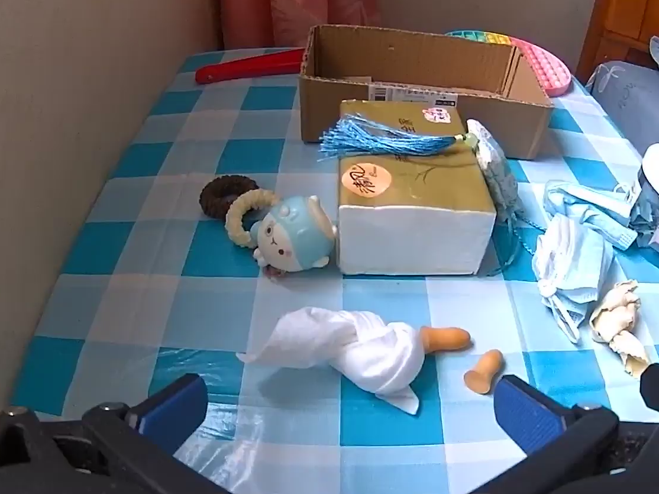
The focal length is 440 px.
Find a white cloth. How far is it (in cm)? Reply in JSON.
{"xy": [377, 355], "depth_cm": 21.9}
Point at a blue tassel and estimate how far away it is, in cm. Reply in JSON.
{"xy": [351, 136], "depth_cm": 28.2}
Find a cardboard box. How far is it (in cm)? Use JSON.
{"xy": [489, 80], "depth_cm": 45.4}
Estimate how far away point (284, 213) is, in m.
0.263
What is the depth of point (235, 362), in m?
0.247
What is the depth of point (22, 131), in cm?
22.6
